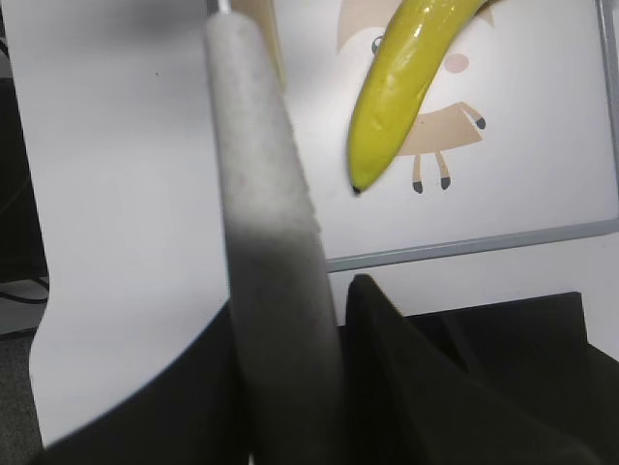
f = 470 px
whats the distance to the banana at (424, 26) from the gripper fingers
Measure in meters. roughly 0.180 meters
